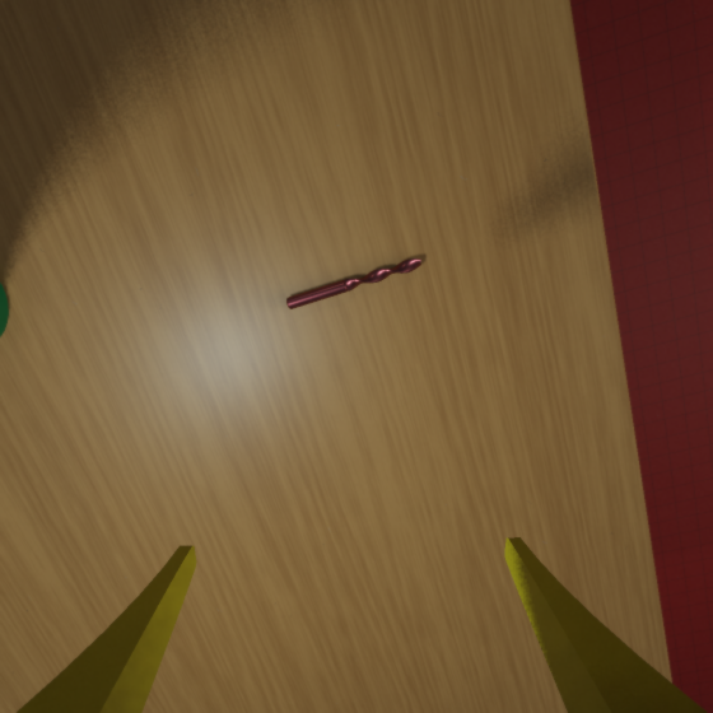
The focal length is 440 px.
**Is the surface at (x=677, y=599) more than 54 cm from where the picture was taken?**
Yes.

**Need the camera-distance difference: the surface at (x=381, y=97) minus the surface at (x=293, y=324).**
Approx. -4.8 cm.

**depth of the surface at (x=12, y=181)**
Approx. 33.8 cm.

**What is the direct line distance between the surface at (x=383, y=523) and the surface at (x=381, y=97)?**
Approx. 35.1 cm.

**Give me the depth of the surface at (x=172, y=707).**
Approx. 48.3 cm.

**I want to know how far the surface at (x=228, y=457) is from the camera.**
Approx. 39.5 cm.

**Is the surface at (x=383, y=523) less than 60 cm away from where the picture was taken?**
Yes.

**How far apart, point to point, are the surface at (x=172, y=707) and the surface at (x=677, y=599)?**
Approx. 139.4 cm.

